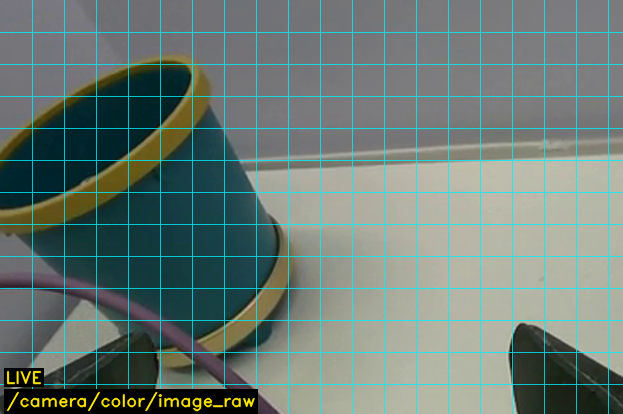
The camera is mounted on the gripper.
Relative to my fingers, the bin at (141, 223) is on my left.
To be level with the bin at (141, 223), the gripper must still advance 303 mm.
